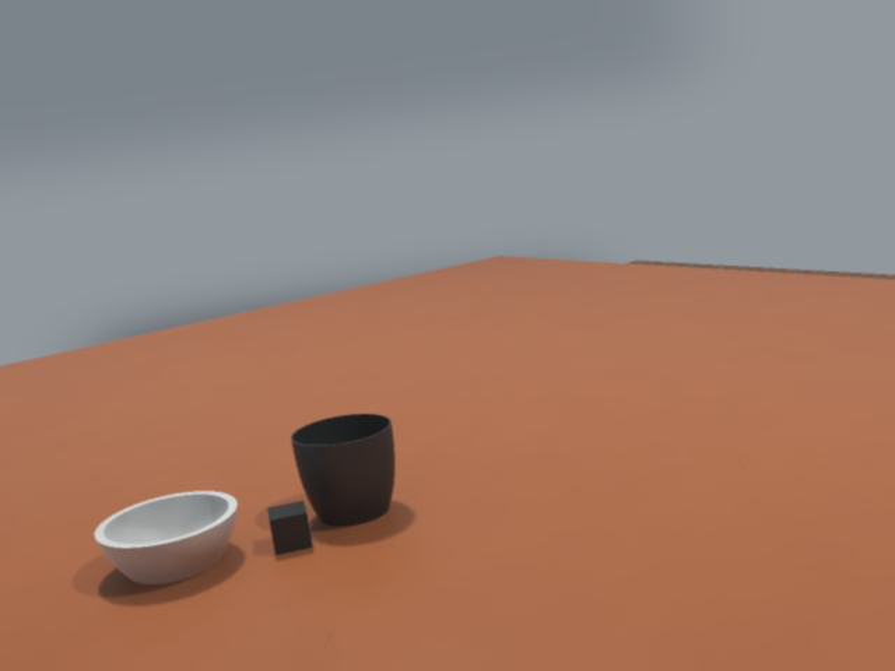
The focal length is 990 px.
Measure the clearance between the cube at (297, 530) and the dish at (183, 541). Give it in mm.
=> 18mm
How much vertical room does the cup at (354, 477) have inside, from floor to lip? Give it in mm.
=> 54mm
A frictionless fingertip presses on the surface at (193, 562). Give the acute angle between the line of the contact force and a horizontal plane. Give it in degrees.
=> 30 degrees
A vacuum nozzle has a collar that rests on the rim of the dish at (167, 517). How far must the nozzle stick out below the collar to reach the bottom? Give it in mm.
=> 27mm
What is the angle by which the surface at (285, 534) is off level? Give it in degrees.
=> 90 degrees
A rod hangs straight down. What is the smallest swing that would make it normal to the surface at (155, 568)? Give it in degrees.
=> 62 degrees
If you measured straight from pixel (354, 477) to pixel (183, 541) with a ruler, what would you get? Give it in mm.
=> 107mm
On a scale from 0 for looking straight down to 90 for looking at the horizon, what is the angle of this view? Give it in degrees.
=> 78 degrees
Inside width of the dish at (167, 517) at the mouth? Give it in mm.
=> 73mm
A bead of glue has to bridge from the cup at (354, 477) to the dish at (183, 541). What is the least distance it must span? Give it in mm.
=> 42mm
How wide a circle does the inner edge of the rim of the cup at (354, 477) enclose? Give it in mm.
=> 62mm
